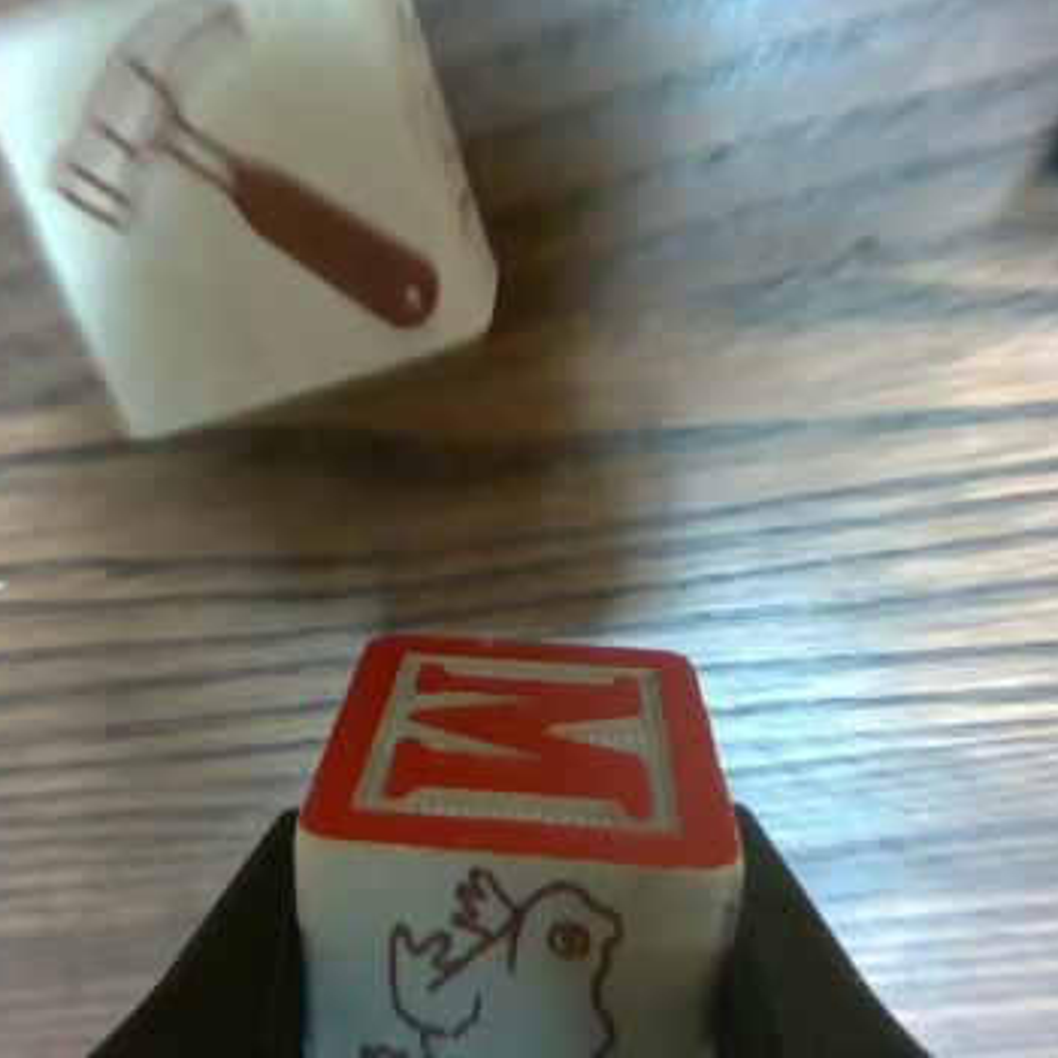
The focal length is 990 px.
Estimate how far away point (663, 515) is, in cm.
11.0
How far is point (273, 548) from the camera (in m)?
0.113
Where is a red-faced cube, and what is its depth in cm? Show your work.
Location: (515, 832)
Edges: (297, 846), (739, 846)
Apparent size = 739 - 297 = 442 px
Physical size: about 3.1 cm
Depth = focal length * physical size / apparent size = 990 * 3.1 / 442 = 6.9 cm
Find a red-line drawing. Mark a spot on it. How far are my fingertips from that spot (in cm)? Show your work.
Where the fingertips would meet: at (485, 863), depth: about 9.5 cm
Red-line drawing: at (542, 941), depth: about 6.8 cm
Ahead = object depth - fingertip depth = 6.8 - 9.5 = -2.7 cm
Right of the fingertips: about 0.4 cm
Down from the fingertips: about -0.4 cm
Straight-line distance = sqrt(ahead^2 + right^2 + down^2) = sqrt((-2.7)^2 + 0.4^2 + (-0.4)^2) = 2.8 cm
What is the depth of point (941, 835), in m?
0.126
